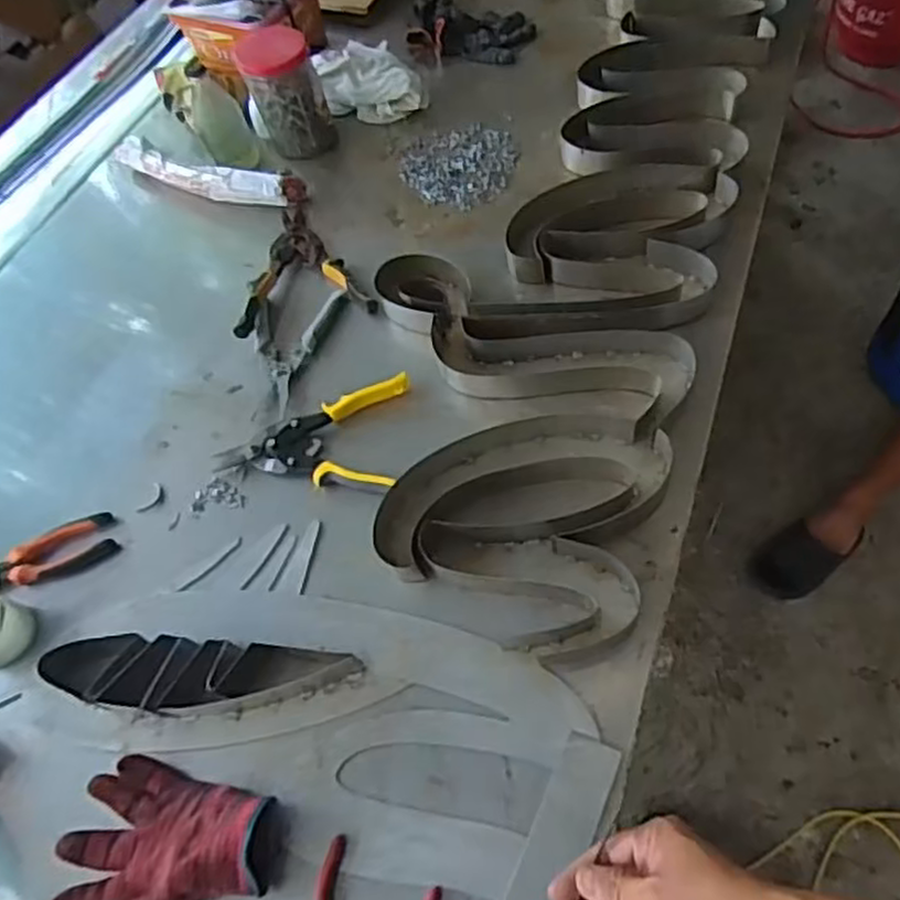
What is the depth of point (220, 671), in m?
0.705
